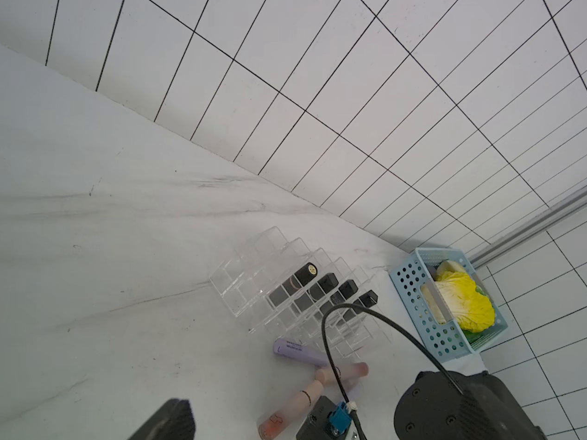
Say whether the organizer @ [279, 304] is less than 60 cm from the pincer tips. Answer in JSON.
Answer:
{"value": true}
